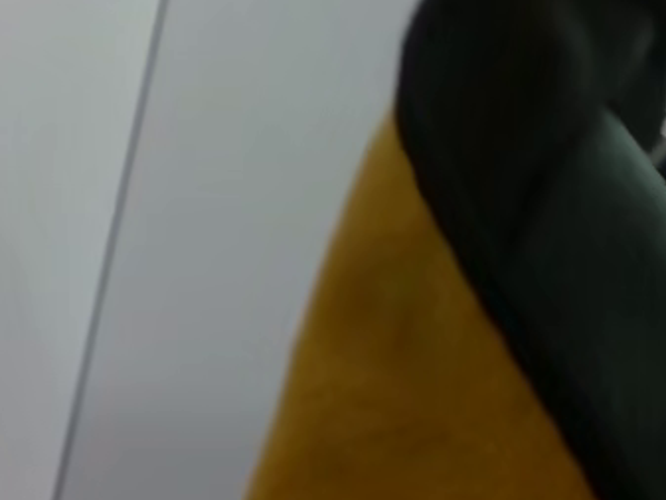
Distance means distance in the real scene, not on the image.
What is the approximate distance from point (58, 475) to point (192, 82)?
0.288 metres

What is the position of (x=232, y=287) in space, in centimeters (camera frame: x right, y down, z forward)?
(-6.7, 2.5, 80.4)

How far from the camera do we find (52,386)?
76.8 centimetres

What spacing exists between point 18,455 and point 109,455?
6.7cm

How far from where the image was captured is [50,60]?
743 mm

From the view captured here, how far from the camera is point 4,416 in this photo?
720 millimetres

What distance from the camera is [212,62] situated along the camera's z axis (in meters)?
0.857

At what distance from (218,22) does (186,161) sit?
109 millimetres

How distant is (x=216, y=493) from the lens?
76.4cm

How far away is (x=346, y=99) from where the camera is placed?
0.830 meters

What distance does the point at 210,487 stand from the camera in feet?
2.512

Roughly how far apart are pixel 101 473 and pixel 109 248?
154 millimetres

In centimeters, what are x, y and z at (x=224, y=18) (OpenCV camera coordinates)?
(-7.9, -16.9, 86.7)

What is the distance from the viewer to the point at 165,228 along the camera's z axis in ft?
2.704

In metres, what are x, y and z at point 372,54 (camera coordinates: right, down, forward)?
(0.028, -0.136, 0.837)

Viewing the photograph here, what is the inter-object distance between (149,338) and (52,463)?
3.99 inches

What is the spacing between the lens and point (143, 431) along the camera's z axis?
0.784m

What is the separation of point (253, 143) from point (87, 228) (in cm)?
13.0
